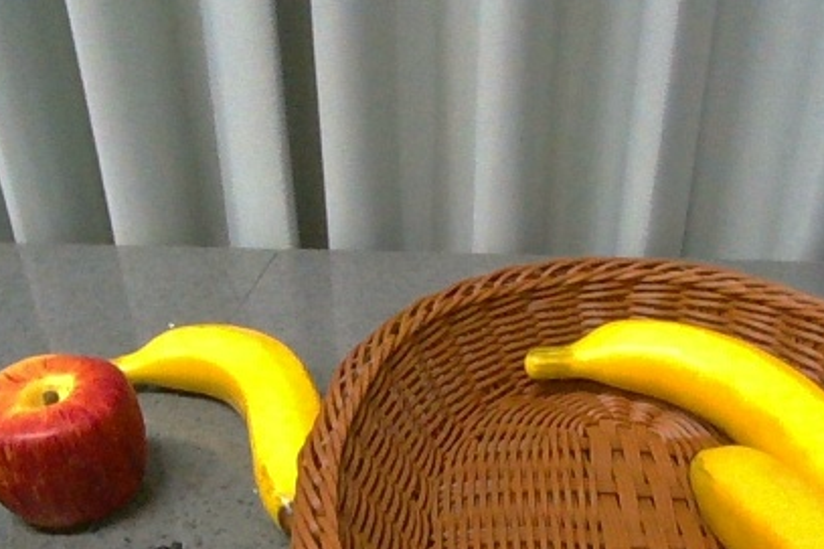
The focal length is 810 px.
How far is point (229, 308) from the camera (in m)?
0.548
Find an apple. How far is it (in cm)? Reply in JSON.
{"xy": [55, 422], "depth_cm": 32.4}
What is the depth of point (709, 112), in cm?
60.6
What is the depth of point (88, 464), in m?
0.332
